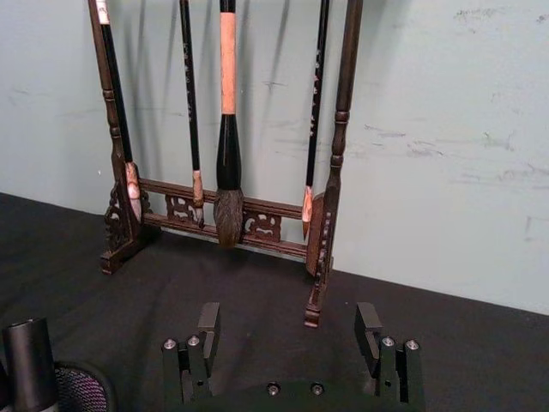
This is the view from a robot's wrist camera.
Is pixel x=496, y=195 less than 200 mm away from where the picture was taken? Reply YES or NO. NO.
closer to camera: pixel x=344, y=115 or pixel x=164, y=51? Pixel x=344, y=115.
Going by depth from the camera, is pixel x=327, y=121 the nearer one relative to pixel x=184, y=260? Reply YES or NO. YES.
Can you tell how far pixel x=361, y=196 is from the camera, in mm? 372 mm.
In this picture, how far from the camera is pixel x=23, y=286, in mm? 385 mm.
Distance, pixel x=496, y=195 to pixel x=344, y=115, in mm? 173 mm.
How far is it from pixel x=327, y=121 over to pixel x=164, y=51, in mm? 204 mm.
